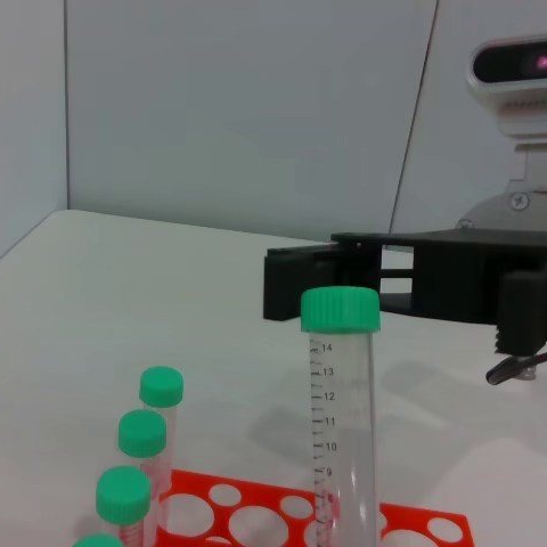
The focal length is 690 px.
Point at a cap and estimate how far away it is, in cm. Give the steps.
Pixel: (123, 487)
Edges: (96, 496), (149, 496)
Size in pixels = 149 - 96 = 53 px
Actual size: about 2.0 cm
Depth = focal length * actual size / size in pixels = 690 * 2.0 / 53 = 26.0 cm
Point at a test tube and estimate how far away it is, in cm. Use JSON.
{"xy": [141, 432], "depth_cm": 29.3}
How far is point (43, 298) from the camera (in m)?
0.632
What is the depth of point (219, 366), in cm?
55.6
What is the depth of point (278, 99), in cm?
77.6
